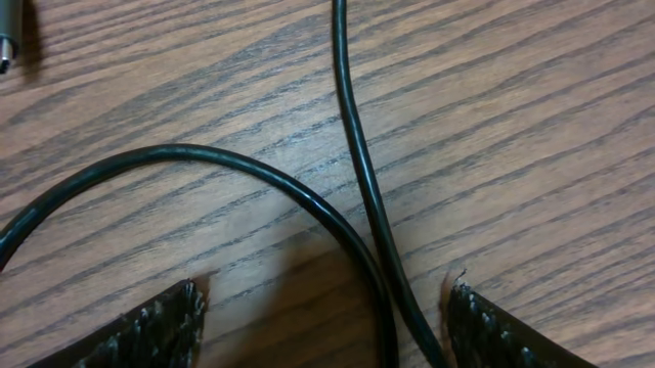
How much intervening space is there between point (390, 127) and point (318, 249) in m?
0.046

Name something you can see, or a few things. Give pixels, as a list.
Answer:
- tangled cable [352, 133]

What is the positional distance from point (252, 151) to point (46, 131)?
6.6 centimetres

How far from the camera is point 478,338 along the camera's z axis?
0.259 feet

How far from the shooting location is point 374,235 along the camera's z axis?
103 millimetres

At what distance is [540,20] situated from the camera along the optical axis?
11.9 centimetres

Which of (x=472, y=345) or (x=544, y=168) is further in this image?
(x=544, y=168)

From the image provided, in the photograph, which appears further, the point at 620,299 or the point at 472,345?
the point at 620,299

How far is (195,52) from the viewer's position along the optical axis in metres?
0.112

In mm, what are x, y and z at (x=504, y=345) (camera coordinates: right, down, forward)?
(36, 33, 68)

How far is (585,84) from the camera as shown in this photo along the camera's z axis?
0.115 m

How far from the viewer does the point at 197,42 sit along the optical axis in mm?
113

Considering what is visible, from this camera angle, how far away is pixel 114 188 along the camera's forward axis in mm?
103

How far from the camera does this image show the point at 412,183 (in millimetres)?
107

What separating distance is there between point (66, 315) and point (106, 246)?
0.073ft

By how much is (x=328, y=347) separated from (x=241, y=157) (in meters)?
0.063

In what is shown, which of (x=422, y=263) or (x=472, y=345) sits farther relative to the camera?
(x=422, y=263)

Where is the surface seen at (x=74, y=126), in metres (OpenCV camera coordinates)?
(-0.082, -0.019, 0.106)
